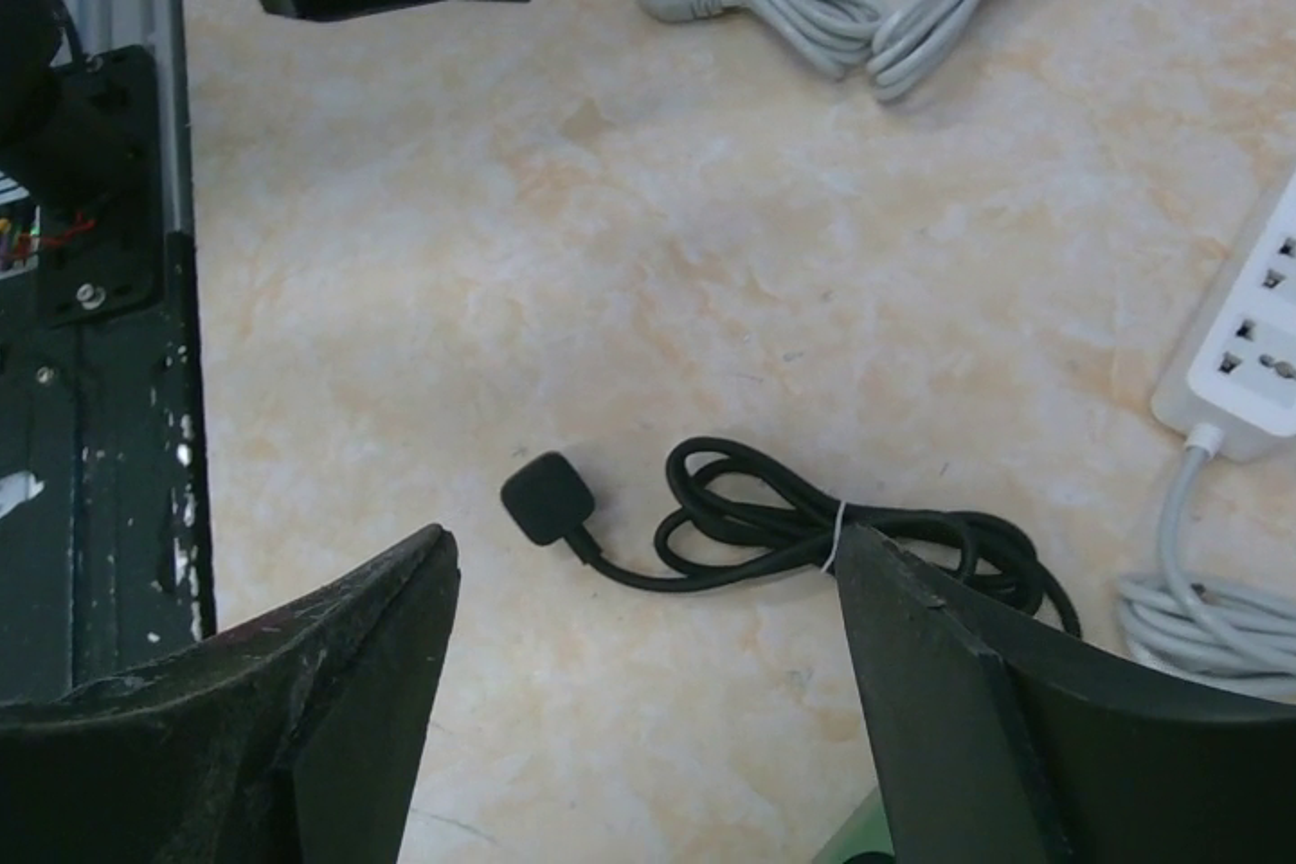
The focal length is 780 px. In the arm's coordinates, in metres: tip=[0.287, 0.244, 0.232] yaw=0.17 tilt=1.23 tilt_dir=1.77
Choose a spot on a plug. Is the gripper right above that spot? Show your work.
Plug: at (1242, 378)
Spot straight below the gripper: (699, 652)
Error right in the image ~ 0.236 m
Error up in the image ~ 0.108 m
Image right, in the arm's axes = (cos(yaw), sin(yaw)) = (cos(0.17), sin(0.17)) = (0.986, 0.169)
Image up, in the arm's axes = (-sin(yaw), cos(yaw)) = (-0.169, 0.986)
Move = error right * image right + error up * image up = 0.236 * (0.986, 0.169) + 0.108 * (-0.169, 0.986) = (0.214, 0.146) m
Target = tip + move = (0.287, 0.244) + (0.214, 0.146) = (0.501, 0.390) m
Distance to move = sqrt(0.214**2 + 0.146**2) = 0.259 m
Lined up (within 0.02 m)? 0.259 >= 0.02, so no
